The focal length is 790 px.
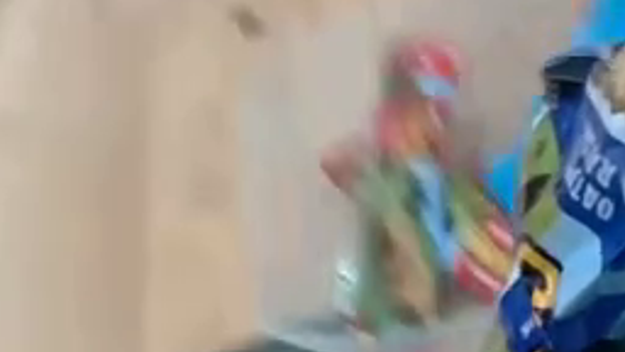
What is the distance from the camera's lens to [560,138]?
9.7 cm

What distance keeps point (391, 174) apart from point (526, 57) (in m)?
0.105

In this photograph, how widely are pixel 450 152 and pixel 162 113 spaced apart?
193 mm

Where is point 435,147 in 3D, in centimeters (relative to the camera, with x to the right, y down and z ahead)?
(5.2, -1.2, 33.0)

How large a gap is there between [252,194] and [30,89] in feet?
0.661

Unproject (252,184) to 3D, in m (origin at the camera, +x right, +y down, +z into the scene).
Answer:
(-0.028, 0.005, 0.425)

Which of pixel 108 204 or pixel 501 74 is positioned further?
pixel 108 204

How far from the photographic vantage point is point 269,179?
422 mm

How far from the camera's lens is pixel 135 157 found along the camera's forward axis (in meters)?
0.475

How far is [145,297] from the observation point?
0.422 m

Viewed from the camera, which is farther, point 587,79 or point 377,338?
point 377,338

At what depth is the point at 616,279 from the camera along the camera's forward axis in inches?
3.57

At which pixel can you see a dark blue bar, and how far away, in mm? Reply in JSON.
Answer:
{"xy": [621, 187], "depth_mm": 89}

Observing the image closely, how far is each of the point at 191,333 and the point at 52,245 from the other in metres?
0.116

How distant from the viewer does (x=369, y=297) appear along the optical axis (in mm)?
330

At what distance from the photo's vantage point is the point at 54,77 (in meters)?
0.546

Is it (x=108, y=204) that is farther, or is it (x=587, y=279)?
(x=108, y=204)

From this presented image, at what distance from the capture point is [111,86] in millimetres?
516
